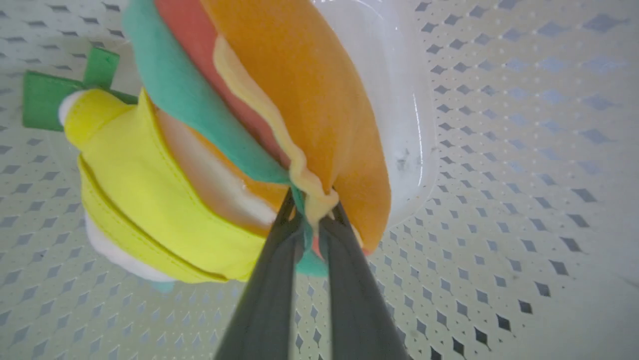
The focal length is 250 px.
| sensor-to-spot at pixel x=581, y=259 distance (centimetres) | 9.5 |
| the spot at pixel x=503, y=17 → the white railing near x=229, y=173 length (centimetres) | No white railing in view |
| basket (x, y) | x=523, y=174 |
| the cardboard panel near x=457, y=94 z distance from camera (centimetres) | Not in frame |
